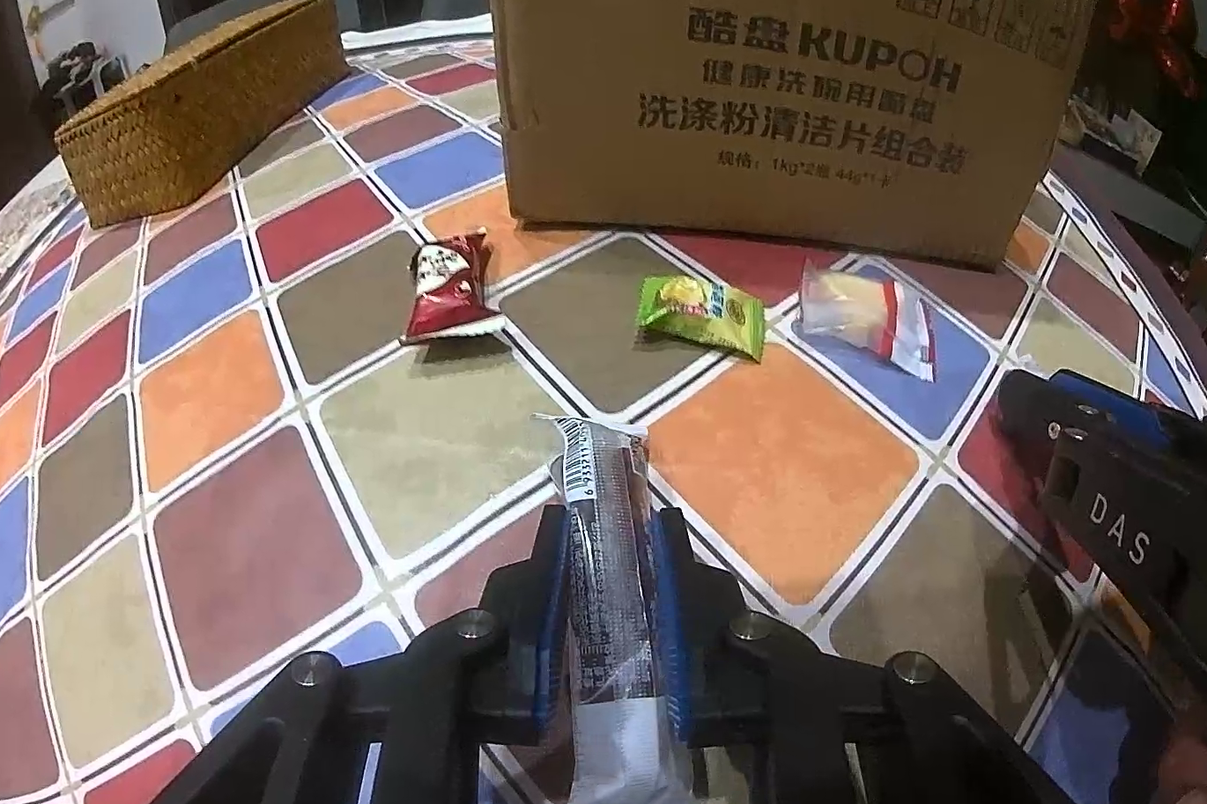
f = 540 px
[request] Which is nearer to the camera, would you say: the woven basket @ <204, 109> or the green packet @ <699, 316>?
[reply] the green packet
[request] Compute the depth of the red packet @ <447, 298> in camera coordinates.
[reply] 16.8 centimetres
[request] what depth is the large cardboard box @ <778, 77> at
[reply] 15.9 centimetres
